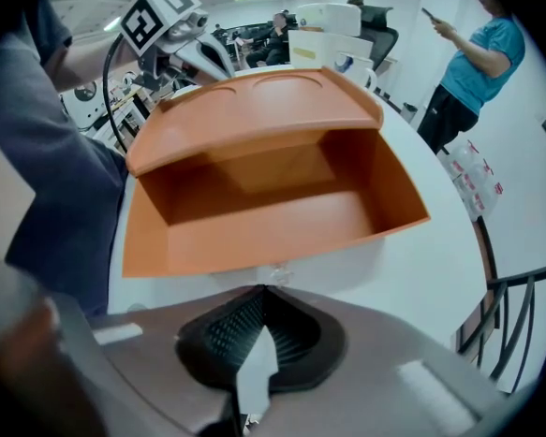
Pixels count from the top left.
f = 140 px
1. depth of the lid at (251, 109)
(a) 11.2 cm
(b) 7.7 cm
(a)
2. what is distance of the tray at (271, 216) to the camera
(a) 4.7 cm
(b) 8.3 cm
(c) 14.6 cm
(c)
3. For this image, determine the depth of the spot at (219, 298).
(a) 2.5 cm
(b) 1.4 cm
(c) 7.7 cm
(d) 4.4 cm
(c)
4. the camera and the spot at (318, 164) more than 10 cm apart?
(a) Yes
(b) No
(a)
